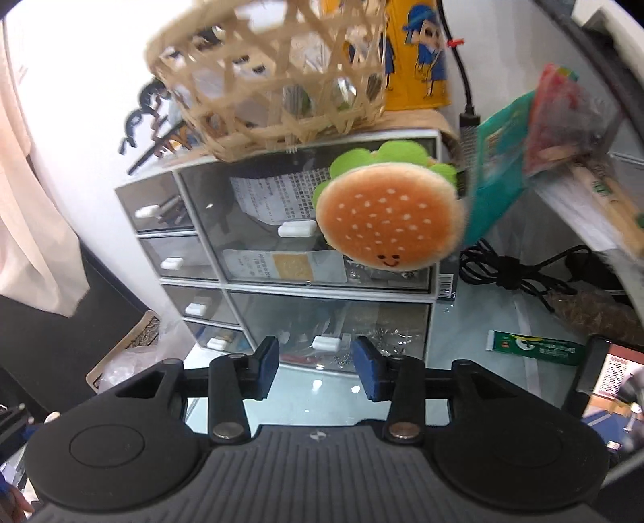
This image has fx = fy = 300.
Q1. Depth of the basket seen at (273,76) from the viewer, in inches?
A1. Roughly 3.4 inches from the viewpoint.

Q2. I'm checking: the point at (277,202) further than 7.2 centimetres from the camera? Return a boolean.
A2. true

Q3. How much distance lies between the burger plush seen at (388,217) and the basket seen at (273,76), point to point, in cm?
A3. I'd say 6.5 centimetres.

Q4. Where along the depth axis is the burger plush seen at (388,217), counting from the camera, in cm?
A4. Its depth is about 10.6 centimetres.

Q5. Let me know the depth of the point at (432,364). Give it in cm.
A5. Roughly 22.3 centimetres.

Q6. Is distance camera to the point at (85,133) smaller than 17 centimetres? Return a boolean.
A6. false

